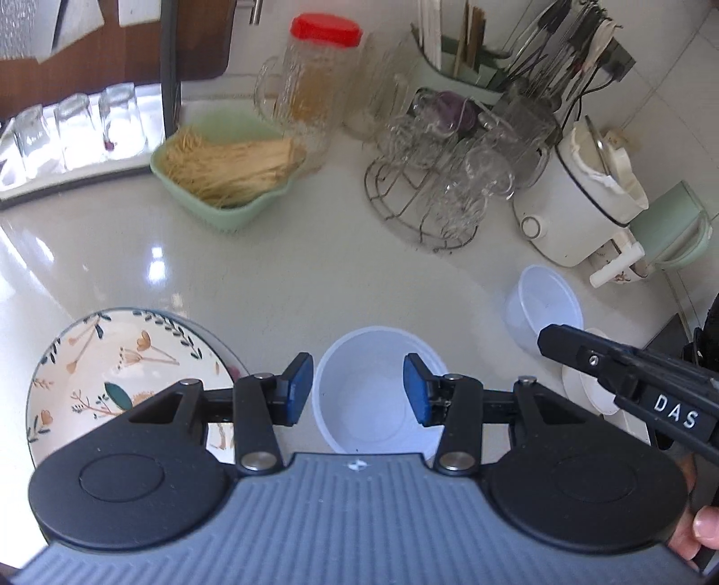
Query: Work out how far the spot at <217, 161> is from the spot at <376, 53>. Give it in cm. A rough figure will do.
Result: ~26 centimetres
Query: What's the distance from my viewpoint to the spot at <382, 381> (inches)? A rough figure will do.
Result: The depth is 12 inches.
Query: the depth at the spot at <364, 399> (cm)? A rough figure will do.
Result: It's roughly 30 centimetres from the lens.
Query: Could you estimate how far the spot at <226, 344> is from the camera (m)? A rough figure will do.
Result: The camera is 0.28 metres from the spot at <226, 344>.
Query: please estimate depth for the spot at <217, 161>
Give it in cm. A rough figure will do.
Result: I'd estimate 30 centimetres.
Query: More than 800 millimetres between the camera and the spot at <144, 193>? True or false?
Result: False
